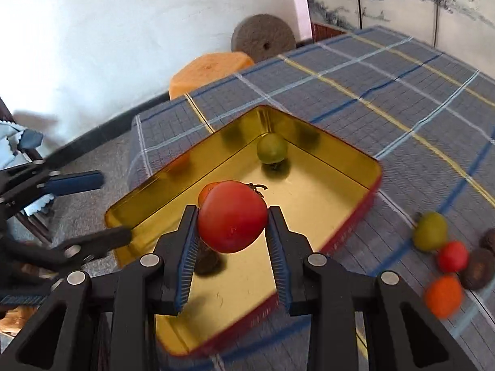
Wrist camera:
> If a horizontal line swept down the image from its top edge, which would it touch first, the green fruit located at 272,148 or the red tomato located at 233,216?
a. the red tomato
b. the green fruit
b
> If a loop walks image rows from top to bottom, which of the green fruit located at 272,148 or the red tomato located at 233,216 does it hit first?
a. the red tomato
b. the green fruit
b
